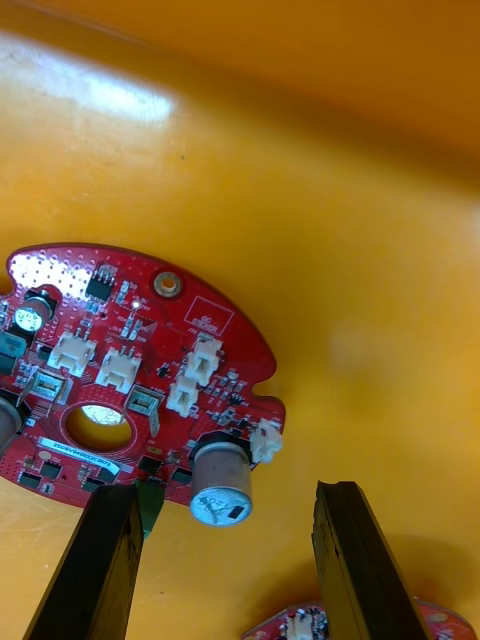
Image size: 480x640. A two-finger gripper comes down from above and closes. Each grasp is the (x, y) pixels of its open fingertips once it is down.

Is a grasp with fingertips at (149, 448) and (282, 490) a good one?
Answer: Yes

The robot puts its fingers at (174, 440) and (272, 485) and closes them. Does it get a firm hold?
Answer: Yes

